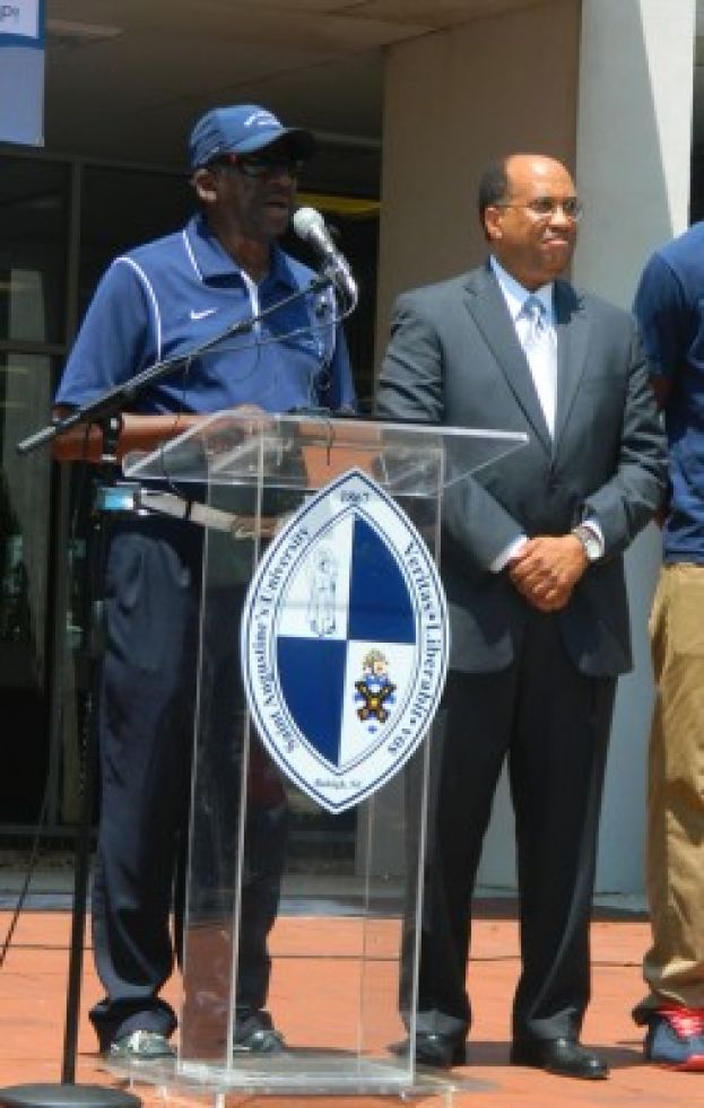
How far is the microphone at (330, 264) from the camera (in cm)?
810.1
